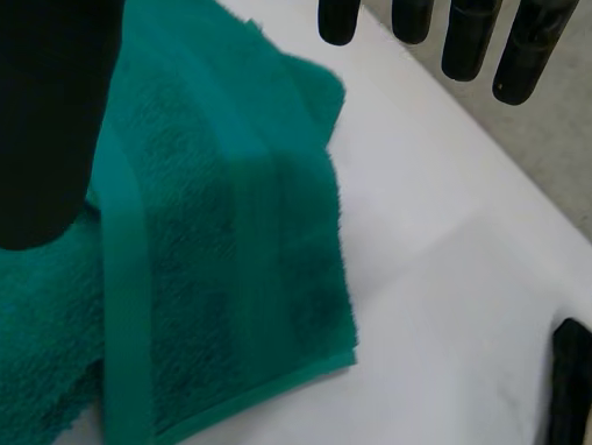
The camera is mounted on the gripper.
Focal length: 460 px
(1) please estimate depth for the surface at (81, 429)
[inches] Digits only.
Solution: 7.1
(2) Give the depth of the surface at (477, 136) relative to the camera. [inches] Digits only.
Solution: 23.8
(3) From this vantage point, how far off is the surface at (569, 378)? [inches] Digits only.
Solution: 13.0
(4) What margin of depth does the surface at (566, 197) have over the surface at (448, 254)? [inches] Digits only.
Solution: 8.5
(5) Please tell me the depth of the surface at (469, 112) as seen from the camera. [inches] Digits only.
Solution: 25.5
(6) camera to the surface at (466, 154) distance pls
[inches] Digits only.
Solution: 21.5
